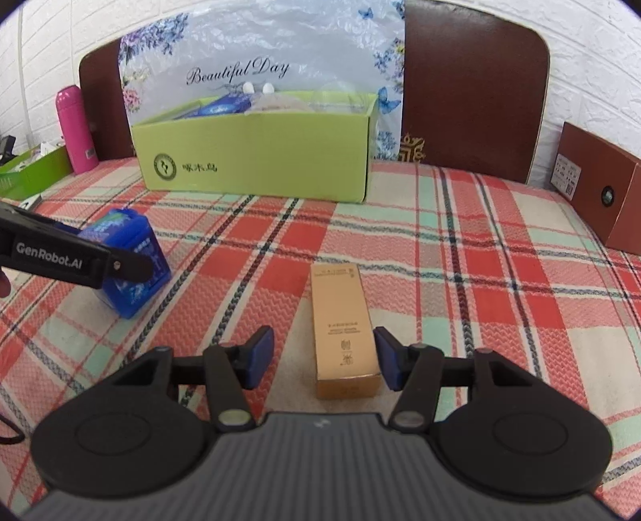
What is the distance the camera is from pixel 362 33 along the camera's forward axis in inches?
11.81

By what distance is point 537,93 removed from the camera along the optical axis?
0.924ft

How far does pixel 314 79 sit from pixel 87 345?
393 millimetres

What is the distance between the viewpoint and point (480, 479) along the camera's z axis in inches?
1.37

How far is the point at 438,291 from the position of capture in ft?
0.652

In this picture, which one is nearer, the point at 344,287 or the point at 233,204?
the point at 344,287

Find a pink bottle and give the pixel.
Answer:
(74, 128)

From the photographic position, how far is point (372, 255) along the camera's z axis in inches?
9.11

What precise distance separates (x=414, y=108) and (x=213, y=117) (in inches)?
10.09

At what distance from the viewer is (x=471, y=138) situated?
35.1 cm

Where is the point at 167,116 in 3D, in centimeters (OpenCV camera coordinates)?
(-20.8, -19.3, 33.2)

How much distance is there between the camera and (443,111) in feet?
1.116

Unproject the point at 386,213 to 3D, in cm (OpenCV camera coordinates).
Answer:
(6.2, -4.3, 27.6)

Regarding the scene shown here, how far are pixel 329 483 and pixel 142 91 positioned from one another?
1.889 feet

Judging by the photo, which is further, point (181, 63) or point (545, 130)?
point (181, 63)

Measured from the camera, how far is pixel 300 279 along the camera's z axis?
210mm

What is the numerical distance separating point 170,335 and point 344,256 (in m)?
0.139

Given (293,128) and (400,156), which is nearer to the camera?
(293,128)

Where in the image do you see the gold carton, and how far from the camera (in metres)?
(345, 329), 0.133 metres
